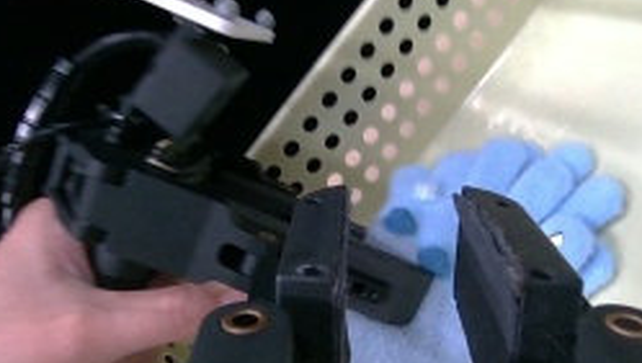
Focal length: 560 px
Taking 7 inches as the threshold, is the plush toy at pixel <522, 184> beyond it from the camera?
=> Yep
the camera and the spot at <117, 312> less than 6 inches apart?
=> Nope
In this image, which is closer: the spot at <328, 341> or the spot at <266, 240>? Tell me briefly.
=> It's the spot at <328, 341>.
does the camera sit more than 12 inches from the spot at <282, 217>
=> Nope
distance camera the spot at <516, 104>
[inches] Tell me briefly.
=> 11.1 inches.
Estimate how far from the lens the spot at <509, 232> is. [inches] Tell me briefly.
=> 3.3 inches from the camera.
Looking at this photo, what's the depth of the spot at <640, 37>? [inches] Tell me briefly.
=> The camera is 9.7 inches from the spot at <640, 37>.
